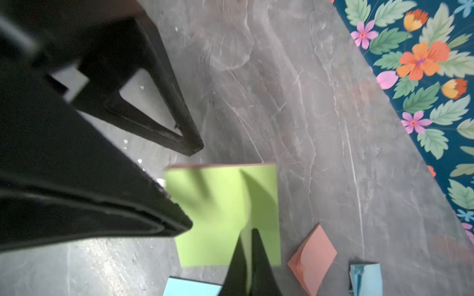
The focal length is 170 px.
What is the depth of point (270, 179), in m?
0.10
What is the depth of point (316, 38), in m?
0.37
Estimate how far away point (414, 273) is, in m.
0.32
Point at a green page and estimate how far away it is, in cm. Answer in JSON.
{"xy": [227, 197], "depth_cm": 10.3}
